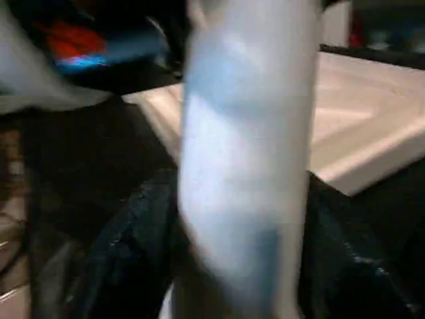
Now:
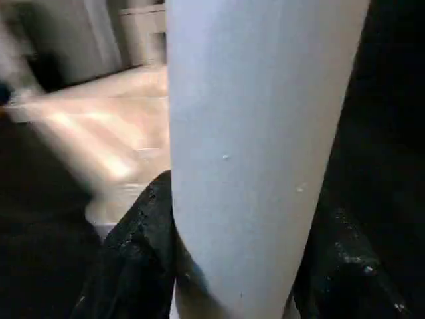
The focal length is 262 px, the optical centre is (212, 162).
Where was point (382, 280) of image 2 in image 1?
on the gripper
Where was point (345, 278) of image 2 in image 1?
on the gripper
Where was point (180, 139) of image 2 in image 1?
moved
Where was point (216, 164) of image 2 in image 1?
moved
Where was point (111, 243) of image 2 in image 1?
on the gripper
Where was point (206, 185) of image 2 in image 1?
moved
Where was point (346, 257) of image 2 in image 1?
on the gripper
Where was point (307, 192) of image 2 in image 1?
moved
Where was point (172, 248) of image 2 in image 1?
on the gripper
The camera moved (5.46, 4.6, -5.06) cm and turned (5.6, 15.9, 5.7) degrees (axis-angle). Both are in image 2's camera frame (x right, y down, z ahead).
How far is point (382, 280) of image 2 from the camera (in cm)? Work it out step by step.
In image 1: it moves with the camera, so can't triangulate
Estimated depth ≈ 5.8 cm
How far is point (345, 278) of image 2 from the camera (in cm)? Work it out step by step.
In image 1: it moves with the camera, so can't triangulate
Estimated depth ≈ 6.4 cm
